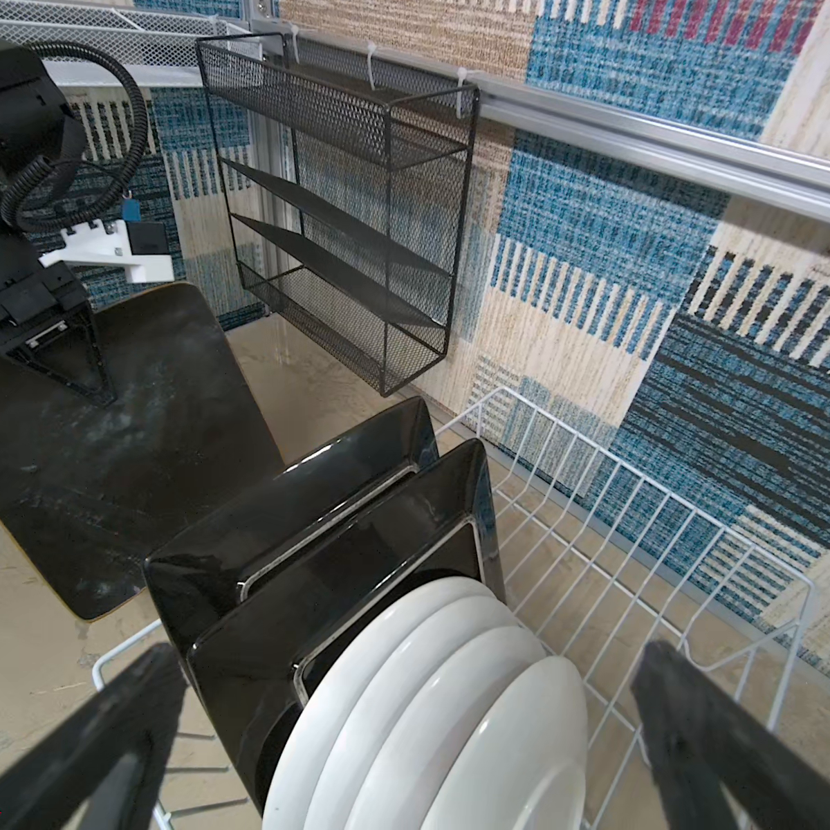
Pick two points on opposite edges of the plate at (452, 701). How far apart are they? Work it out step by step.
Real span ≈ 3.2 cm
Opposite edges: (406, 708), (462, 749)
Span in the image = √((462 − 406)² + (749 − 708)²) = 69 px
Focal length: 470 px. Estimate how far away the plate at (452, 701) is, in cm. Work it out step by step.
Distance = focal length × real span / span in the image = 470 × 3.2 / 69 = 21.8 cm
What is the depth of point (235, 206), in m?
0.770
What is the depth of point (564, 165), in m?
0.470
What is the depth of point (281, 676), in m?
0.235
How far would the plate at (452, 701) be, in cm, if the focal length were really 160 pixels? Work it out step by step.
Distance = focal length × real span / span in the image = 160 × 3.2 / 69 = 7.4 cm
